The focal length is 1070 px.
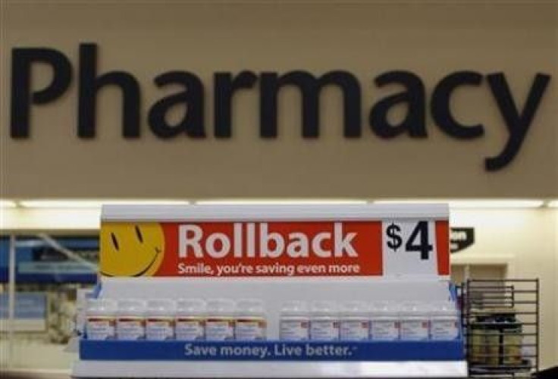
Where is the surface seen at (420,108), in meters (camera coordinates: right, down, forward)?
(1.37, -0.79, 10.34)

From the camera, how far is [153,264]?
152 inches

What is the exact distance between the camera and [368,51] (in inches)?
412

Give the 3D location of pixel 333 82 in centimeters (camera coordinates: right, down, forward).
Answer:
(53, -104, 1040)

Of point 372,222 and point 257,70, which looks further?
point 257,70

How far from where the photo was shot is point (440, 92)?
1038cm

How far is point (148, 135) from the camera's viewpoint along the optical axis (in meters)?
10.4

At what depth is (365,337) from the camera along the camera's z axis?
3.55m

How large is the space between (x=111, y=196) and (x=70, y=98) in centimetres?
105

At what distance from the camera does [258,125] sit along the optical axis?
33.9ft

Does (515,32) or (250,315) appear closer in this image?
(250,315)

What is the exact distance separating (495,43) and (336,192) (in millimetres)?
2150

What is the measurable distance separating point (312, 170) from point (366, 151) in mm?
555

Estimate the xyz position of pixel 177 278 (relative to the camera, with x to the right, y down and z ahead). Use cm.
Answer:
(-37, 32, 385)

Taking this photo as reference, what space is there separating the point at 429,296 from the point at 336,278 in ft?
1.10

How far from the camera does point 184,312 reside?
361cm

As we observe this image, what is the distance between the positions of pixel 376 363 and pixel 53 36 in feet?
25.8

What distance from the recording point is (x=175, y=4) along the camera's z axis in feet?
34.7

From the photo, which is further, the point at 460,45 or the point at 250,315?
the point at 460,45

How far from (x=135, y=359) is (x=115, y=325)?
0.15 metres

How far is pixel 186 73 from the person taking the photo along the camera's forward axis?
10469 mm
